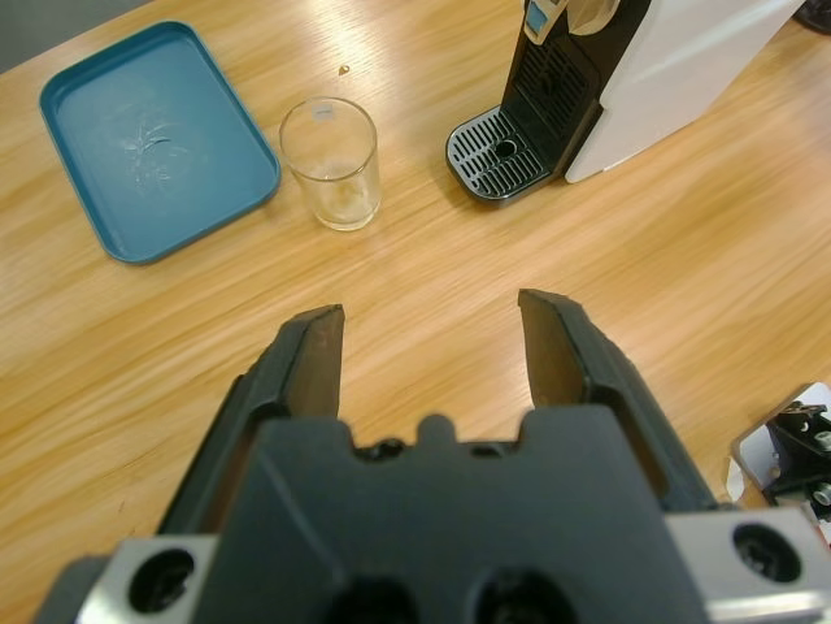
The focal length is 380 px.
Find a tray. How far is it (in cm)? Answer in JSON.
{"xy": [151, 137], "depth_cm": 36.9}
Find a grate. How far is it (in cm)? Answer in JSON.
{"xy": [500, 152], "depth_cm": 36.0}
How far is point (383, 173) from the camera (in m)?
0.371
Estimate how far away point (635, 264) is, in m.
0.359
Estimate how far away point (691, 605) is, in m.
0.039
